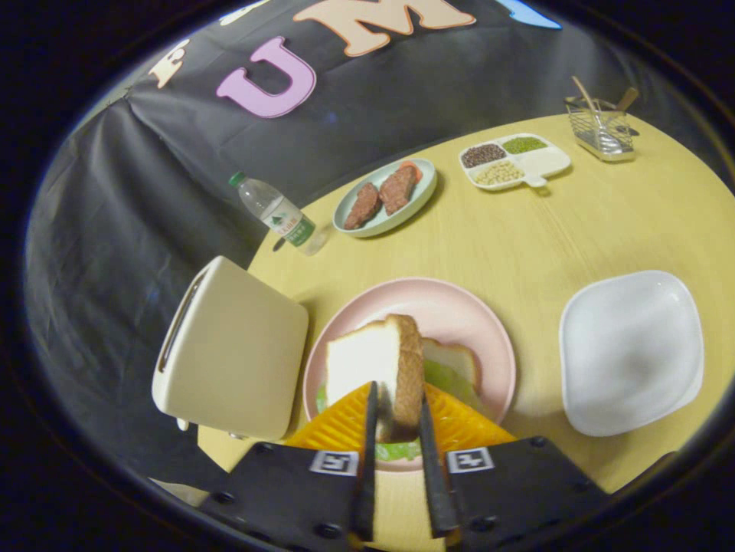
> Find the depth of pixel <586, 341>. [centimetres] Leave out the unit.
13.3
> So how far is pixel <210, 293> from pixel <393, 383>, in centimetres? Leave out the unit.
21.3
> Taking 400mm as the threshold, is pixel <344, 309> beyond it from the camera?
no
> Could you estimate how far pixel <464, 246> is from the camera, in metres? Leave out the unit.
0.278
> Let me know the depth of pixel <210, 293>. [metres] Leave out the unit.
0.227
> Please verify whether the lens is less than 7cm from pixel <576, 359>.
no
